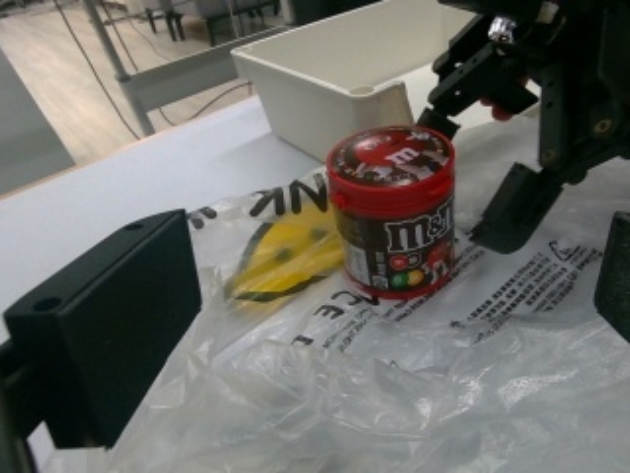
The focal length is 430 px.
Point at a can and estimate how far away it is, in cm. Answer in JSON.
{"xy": [392, 162], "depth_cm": 20.3}
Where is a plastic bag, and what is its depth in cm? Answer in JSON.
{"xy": [473, 379], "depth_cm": 15.3}
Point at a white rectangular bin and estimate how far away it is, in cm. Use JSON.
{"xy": [329, 71], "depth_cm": 44.1}
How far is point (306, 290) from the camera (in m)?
0.249
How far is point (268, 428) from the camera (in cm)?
13.8
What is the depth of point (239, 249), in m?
0.245
